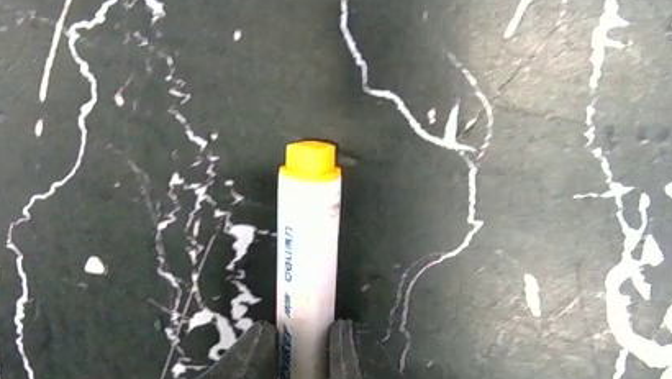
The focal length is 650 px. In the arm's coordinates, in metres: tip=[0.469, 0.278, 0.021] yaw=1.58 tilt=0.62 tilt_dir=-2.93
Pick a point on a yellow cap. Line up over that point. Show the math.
Yellow cap: pixel (310, 156)
Where the gripper would land: (303, 333)
Error right in the image ≈ 0.002 m
Error up in the image ≈ 0.041 m
Image right, in the arm's axes = (cos(yaw), sin(yaw)) = (cos(1.58), sin(1.58)) = (-0.009, 1.000)
Image up, in the arm's axes = (-sin(yaw), cos(yaw)) = (-1.000, -0.009)
Move = error right × image right + error up × image up = 0.002 × (-0.009, 1.000) + 0.041 × (-1.000, -0.009) = (-0.041, 0.002) m
Target = tip + move = (0.469, 0.278) + (-0.041, 0.002) = (0.428, 0.280) m
Distance to move = √((-0.041)² + 0.002²) = 0.041 m
Lined up before moving (within 0.02 m)? 0.041 ≥ 0.02, so no
